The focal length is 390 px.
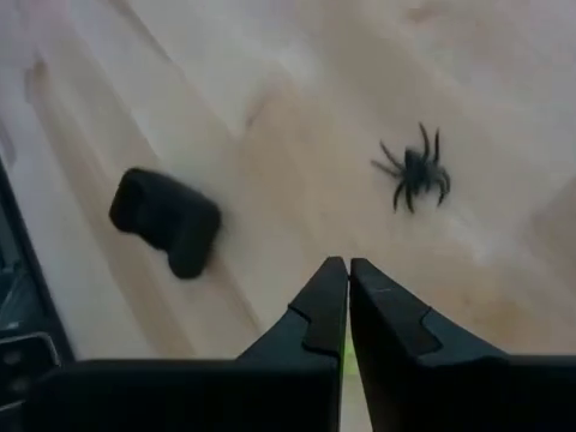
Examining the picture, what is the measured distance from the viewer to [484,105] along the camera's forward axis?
135 mm

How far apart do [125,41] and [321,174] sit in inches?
7.31

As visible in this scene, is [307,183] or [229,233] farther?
[229,233]

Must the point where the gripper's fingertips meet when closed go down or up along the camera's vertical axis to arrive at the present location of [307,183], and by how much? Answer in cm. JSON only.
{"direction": "up", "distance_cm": 3.3}

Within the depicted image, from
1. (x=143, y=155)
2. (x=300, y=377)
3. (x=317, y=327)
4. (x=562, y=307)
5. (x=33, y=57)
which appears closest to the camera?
(x=300, y=377)

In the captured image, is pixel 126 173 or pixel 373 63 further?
pixel 126 173

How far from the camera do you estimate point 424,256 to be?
0.466 ft

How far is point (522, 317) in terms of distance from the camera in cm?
12.2

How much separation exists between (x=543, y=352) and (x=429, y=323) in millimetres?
78

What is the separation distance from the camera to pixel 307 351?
6.0cm

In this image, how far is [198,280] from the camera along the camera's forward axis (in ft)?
0.680

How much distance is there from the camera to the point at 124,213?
20.7 cm

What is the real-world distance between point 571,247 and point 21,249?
14.15 inches

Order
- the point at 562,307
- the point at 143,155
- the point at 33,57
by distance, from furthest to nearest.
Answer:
1. the point at 33,57
2. the point at 143,155
3. the point at 562,307

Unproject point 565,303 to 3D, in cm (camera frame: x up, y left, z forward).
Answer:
(-2.7, -8.7, 11.5)

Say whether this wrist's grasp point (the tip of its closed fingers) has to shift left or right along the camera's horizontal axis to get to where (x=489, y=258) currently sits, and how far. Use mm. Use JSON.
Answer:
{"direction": "right", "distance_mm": 50}

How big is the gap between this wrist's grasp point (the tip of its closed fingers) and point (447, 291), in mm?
48

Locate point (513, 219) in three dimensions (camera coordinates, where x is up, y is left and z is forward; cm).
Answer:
(-0.1, -7.6, 12.6)

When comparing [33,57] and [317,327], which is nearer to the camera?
[317,327]

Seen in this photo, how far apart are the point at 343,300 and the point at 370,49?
12.4 cm

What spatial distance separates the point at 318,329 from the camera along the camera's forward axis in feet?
0.218

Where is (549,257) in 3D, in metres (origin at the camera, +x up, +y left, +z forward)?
(-0.013, -0.084, 0.119)

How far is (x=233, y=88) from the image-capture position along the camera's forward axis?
207 millimetres

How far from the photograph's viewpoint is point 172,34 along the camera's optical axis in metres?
0.241

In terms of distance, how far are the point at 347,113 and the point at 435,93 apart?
37 millimetres

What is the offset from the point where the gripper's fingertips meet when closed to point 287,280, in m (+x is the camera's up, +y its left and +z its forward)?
(-0.010, 0.019, 0.068)

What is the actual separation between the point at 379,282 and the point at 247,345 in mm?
115
